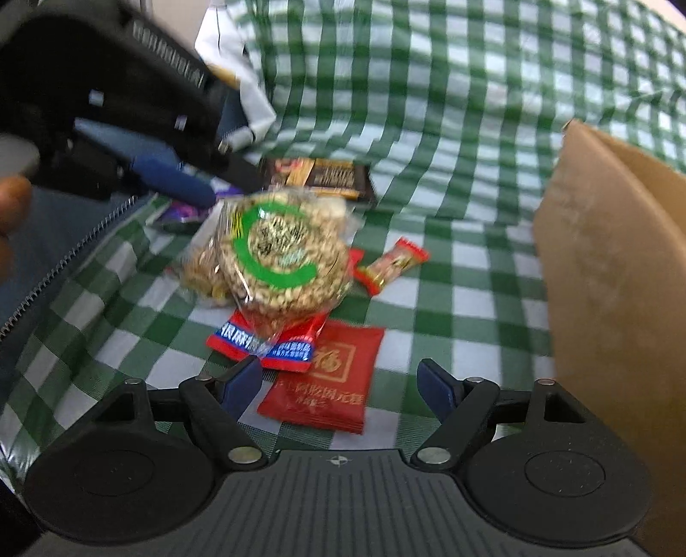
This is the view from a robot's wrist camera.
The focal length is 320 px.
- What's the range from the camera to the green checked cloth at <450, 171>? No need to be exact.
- 15 inches
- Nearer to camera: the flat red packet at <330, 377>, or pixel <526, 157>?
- the flat red packet at <330, 377>
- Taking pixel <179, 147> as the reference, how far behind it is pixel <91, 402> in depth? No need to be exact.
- 2 inches
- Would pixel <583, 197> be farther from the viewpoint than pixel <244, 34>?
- nope
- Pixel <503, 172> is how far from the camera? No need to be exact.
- 15 inches
